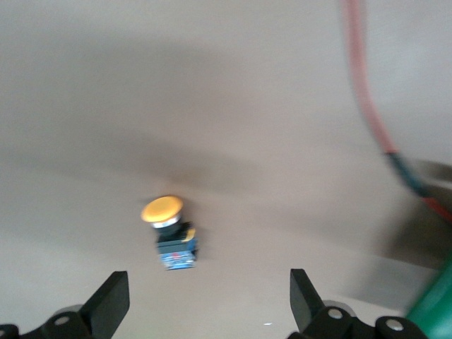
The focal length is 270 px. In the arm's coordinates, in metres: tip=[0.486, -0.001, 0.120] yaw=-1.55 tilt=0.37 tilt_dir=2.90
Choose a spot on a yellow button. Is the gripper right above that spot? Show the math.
Yellow button: pixel (164, 208)
Where the gripper would land: (230, 178)
Error right in the image ≈ -0.067 m
Error up in the image ≈ -0.026 m
Image right, in the arm's axes = (cos(yaw), sin(yaw)) = (cos(-1.55), sin(-1.55)) = (0.021, -1.000)
Image up, in the arm's axes = (-sin(yaw), cos(yaw)) = (1.000, 0.021)
Move = error right · image right + error up · image up = -0.067 · (0.021, -1.000) + (-0.026) · (1.000, 0.021) = (-0.027, 0.066) m
New position = tip + move = (0.486, -0.001) + (-0.027, 0.066) = (0.459, 0.065) m
Distance to move = √((-0.027)² + 0.066²) = 0.071 m
Lined up (within 0.02 m)? 0.071 ≥ 0.02, so no
